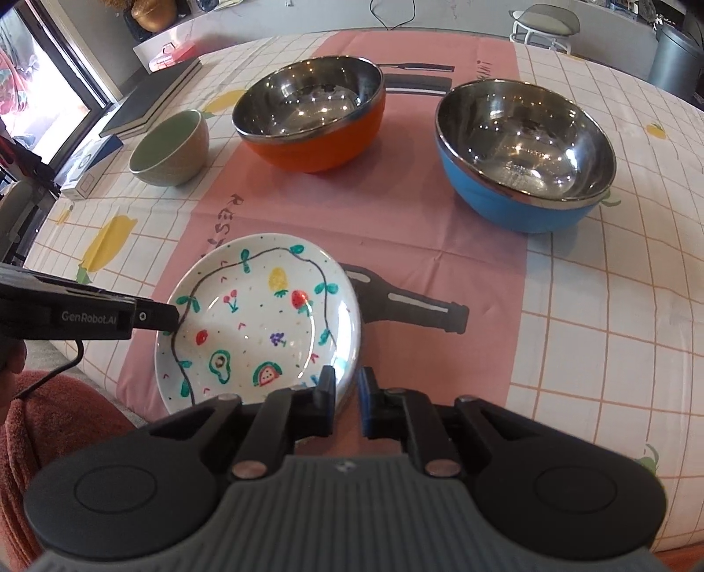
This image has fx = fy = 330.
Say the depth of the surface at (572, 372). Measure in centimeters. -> 17.2
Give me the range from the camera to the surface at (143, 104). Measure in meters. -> 0.426
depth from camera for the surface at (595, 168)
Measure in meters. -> 0.161
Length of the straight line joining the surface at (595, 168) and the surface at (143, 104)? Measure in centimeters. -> 64.1
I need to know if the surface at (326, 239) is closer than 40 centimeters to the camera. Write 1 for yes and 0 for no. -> 1
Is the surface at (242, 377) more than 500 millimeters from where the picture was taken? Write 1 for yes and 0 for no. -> 0
